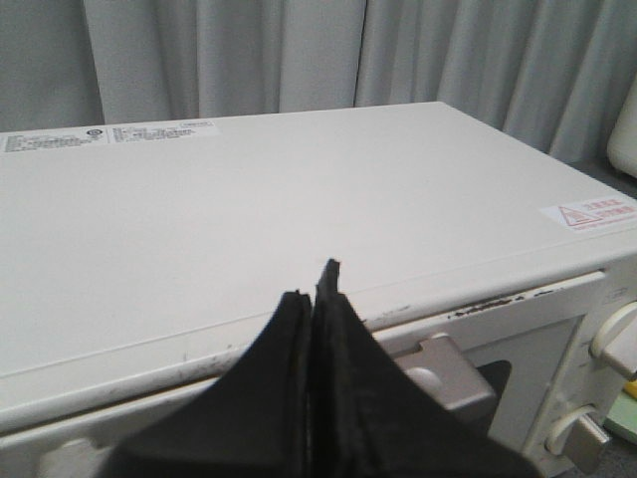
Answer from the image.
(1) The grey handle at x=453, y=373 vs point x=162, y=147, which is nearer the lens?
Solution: The grey handle at x=453, y=373 is closer to the camera.
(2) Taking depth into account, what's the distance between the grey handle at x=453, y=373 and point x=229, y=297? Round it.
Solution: Approximately 8 cm.
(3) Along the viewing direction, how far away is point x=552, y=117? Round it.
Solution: The depth is 76 cm.
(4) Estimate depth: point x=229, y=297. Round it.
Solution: 17 cm.
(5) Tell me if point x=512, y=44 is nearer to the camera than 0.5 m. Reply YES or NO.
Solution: NO
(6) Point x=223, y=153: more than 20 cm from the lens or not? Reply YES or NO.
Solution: YES
